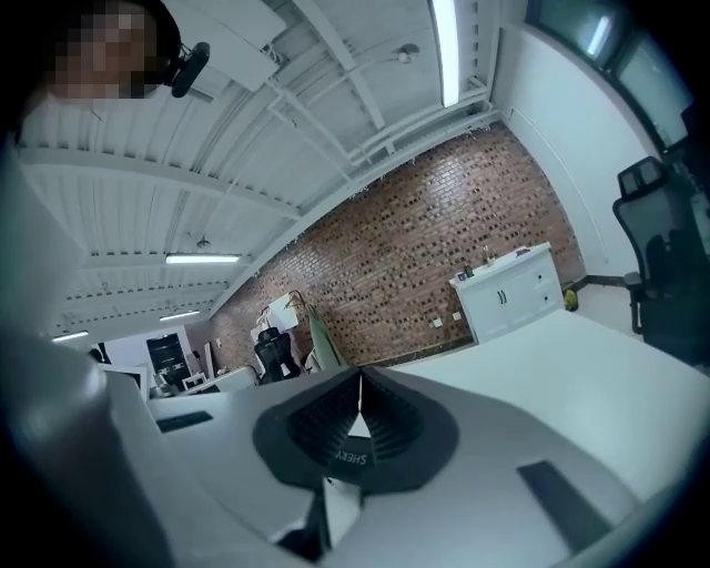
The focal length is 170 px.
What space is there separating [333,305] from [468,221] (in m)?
2.16

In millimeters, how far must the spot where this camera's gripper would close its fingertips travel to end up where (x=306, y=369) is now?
2334

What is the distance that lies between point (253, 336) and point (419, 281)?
334.9cm

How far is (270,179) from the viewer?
1.86 meters

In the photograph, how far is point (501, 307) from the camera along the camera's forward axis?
1.26 metres

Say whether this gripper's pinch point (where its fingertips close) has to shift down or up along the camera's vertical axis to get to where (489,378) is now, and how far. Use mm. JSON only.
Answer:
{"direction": "down", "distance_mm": 145}

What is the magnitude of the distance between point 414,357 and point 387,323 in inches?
23.27

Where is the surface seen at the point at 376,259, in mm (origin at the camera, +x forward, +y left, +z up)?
(2198, -237, 346)

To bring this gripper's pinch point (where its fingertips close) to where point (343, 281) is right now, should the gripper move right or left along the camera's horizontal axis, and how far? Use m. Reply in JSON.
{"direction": "left", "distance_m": 0.217}

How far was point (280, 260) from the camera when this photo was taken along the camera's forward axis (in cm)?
295.6

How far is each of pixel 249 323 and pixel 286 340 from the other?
2179mm

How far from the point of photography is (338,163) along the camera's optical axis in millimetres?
2058

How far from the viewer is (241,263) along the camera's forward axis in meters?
3.21

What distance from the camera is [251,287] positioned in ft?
11.24

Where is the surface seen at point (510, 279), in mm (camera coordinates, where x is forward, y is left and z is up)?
(1210, -1375, 56)

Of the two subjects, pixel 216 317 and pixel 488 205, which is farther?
pixel 216 317

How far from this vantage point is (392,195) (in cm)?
204.6

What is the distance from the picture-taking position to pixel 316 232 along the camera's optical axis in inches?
101.14

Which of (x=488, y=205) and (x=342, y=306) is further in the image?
(x=342, y=306)

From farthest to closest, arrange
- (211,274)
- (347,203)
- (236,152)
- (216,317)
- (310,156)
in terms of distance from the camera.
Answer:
(216,317) > (211,274) > (347,203) > (310,156) > (236,152)

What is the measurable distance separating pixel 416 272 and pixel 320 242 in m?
1.52

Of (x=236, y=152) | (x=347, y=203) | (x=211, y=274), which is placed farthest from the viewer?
(x=211, y=274)

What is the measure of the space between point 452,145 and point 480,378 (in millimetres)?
2635

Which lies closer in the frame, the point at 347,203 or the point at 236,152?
the point at 236,152

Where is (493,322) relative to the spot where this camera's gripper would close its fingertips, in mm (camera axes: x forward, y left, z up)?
(1200, -1264, -295)

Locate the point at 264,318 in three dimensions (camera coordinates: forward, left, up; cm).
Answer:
(244.0, 149.9, -53.9)

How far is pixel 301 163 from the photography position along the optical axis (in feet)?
6.05
